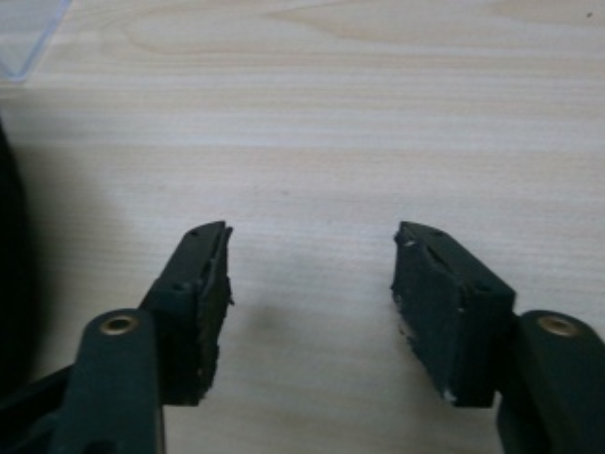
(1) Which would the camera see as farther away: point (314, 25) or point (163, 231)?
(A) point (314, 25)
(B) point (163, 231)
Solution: (A) point (314, 25)
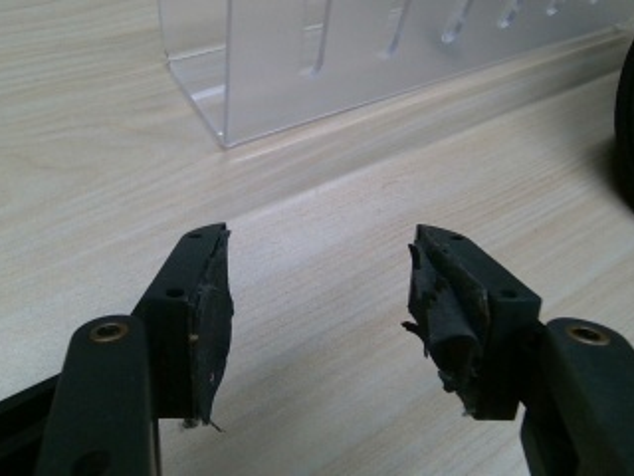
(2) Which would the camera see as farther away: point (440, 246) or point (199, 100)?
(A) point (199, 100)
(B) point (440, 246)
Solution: (A) point (199, 100)
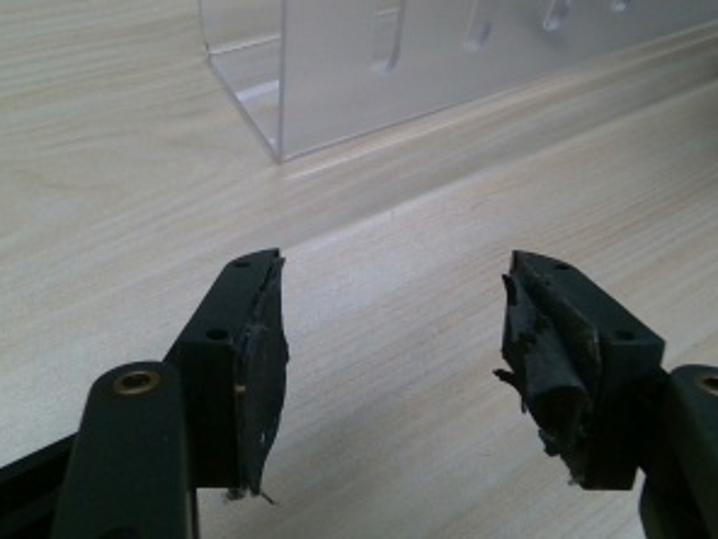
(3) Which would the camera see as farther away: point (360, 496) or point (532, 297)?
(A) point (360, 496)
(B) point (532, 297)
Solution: (A) point (360, 496)
